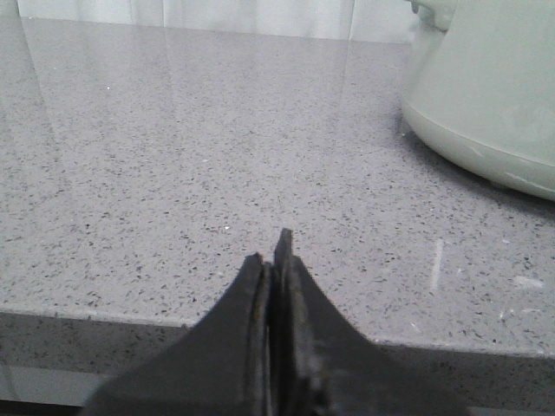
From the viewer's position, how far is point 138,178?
28.6 centimetres

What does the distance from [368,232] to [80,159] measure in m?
0.209

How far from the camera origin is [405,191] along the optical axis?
0.290 metres

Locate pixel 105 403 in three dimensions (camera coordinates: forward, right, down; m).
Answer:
(0.049, -0.020, 0.025)

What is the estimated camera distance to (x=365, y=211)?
0.266 m

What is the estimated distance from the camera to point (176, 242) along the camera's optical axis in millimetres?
229

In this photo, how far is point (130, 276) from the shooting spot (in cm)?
20.5

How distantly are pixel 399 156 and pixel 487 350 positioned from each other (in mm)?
184

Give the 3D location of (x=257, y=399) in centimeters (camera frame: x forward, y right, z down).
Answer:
(7.1, -0.3, 3.5)

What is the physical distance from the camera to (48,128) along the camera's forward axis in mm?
348

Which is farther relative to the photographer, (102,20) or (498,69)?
(102,20)

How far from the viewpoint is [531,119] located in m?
0.246

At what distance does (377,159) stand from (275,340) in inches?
9.86

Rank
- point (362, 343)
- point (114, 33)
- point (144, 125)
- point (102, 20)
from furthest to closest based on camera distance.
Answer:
point (102, 20)
point (114, 33)
point (144, 125)
point (362, 343)

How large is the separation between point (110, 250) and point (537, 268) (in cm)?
22.3

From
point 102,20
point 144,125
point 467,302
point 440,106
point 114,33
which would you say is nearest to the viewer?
point 467,302

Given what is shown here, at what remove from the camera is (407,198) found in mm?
282

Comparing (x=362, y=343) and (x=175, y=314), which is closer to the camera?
(x=362, y=343)

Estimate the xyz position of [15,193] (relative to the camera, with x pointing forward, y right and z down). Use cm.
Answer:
(26.3, -16.1, 0.3)

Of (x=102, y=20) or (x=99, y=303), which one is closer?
(x=99, y=303)

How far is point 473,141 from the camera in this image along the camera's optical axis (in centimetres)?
27.3

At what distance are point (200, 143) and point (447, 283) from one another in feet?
0.695

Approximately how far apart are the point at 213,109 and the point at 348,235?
8.65 inches
